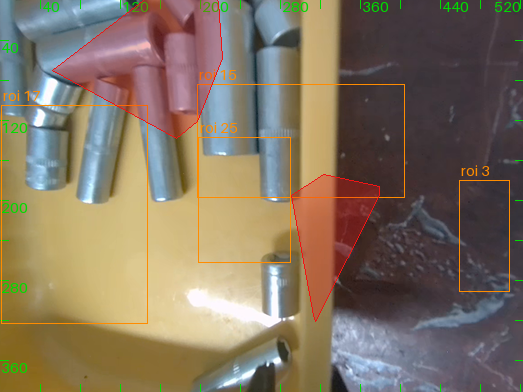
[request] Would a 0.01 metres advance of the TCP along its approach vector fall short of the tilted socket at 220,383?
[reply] yes
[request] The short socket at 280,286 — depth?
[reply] 0.111 metres
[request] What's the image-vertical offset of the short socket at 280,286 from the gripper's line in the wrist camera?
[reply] 0.014 metres up
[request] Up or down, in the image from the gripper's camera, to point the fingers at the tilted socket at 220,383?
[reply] down
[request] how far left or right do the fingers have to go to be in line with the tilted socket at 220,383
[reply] 0.033 metres left
